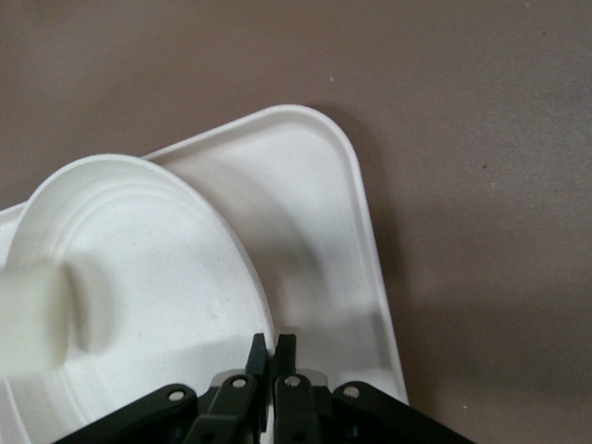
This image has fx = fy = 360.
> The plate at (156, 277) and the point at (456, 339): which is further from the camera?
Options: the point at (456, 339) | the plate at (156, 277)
the plate at (156, 277)
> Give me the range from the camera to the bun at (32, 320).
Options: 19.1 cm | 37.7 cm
19.1 cm
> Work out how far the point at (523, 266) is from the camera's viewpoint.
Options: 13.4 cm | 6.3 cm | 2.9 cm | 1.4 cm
13.4 cm
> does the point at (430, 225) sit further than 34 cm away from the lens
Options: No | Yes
No
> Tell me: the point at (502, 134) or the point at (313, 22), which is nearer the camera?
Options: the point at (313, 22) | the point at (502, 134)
the point at (502, 134)
